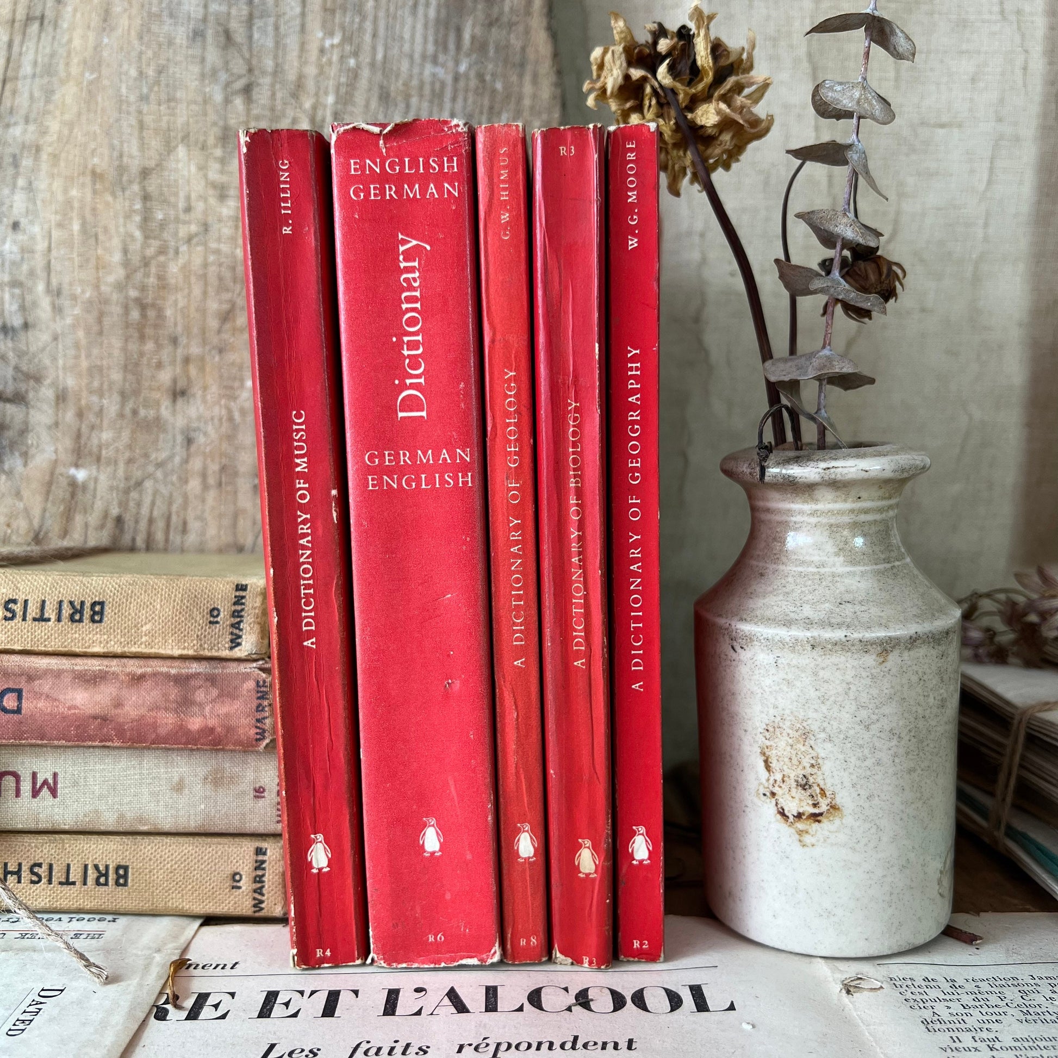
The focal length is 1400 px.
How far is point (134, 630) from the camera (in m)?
0.329
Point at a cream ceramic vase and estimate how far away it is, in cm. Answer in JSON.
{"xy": [829, 711], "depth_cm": 31.0}
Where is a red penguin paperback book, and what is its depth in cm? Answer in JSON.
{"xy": [420, 539], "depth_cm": 30.4}
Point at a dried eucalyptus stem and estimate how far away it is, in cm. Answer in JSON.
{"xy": [840, 241], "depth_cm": 30.8}
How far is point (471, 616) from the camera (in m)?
0.306
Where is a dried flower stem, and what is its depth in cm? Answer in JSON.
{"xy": [738, 260], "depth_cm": 32.6}
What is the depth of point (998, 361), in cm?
40.6
